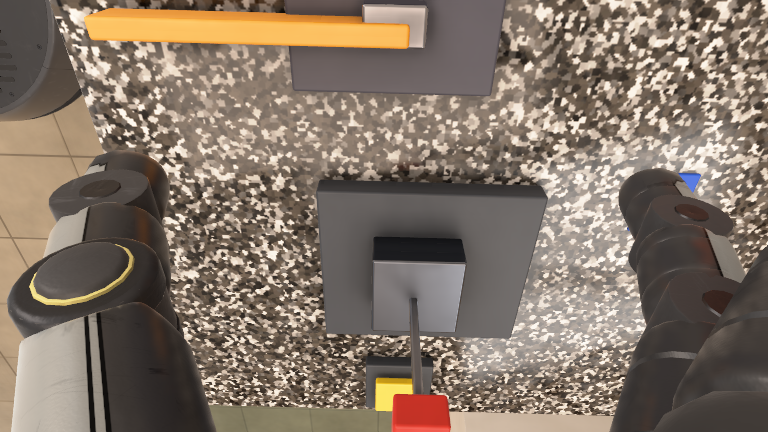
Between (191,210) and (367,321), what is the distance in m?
0.17

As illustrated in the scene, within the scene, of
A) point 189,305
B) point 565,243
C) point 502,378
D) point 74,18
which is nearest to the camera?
point 74,18

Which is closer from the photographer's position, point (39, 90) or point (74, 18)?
point (74, 18)

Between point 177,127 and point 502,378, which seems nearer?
point 177,127

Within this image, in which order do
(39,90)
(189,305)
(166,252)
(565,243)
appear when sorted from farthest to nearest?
(39,90) → (189,305) → (565,243) → (166,252)

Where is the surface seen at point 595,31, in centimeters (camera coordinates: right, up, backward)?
(12.4, 10.8, -26.1)

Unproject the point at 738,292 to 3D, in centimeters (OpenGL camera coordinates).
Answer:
(5.5, -1.2, -6.9)

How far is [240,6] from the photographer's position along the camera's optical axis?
0.842ft

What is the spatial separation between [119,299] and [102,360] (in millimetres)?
17

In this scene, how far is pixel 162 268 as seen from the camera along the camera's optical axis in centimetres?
10.5

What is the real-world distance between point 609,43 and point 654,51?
1.12 inches

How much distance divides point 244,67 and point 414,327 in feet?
0.65

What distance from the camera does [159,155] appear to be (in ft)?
1.02

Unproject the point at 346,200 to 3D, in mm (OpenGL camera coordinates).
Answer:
(-26, 11, -308)

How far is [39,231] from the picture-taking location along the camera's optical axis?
1420 mm

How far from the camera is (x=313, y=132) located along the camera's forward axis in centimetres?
29.9

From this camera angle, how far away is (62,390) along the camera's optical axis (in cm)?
7.3

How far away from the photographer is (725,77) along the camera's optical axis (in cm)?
27.5

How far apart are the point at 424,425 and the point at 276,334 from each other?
8.61 inches

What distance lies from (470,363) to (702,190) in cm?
24.4

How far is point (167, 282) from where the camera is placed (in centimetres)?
11.6

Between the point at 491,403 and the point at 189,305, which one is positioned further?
the point at 491,403

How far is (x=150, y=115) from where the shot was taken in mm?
294
